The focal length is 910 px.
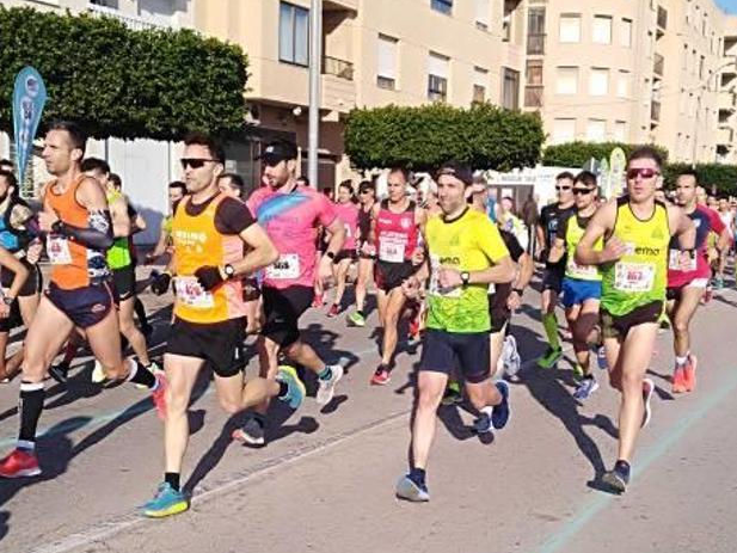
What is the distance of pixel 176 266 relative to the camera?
496 cm

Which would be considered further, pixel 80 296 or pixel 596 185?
pixel 596 185

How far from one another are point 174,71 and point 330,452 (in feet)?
40.9

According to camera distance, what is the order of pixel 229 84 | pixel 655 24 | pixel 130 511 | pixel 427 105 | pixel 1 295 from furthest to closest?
pixel 655 24, pixel 427 105, pixel 229 84, pixel 1 295, pixel 130 511

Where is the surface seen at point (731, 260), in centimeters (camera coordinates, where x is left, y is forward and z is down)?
(-1131, 2880, -48)

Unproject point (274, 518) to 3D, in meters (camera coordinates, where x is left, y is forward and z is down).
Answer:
(0.49, 4.69, 1.25)

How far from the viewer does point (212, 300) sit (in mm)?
4840

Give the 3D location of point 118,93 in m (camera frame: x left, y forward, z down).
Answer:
(4.48, 16.15, -3.28)

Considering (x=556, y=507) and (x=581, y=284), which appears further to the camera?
(x=581, y=284)

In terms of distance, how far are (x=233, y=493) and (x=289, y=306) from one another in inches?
76.7

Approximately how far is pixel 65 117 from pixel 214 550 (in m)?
13.3

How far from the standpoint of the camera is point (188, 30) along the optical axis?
57.8 ft

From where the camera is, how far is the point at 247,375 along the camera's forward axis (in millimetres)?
8357

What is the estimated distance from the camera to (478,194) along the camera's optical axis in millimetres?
6968

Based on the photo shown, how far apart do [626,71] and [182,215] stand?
173 feet

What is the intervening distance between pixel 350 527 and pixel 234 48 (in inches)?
597

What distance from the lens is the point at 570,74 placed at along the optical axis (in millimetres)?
53038

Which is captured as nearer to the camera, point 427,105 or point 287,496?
point 287,496

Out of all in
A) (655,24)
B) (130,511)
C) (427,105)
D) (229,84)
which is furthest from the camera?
(655,24)

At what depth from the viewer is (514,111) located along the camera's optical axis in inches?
1175

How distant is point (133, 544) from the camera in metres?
4.26

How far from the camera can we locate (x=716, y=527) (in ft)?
16.2

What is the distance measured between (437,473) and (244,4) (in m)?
22.0
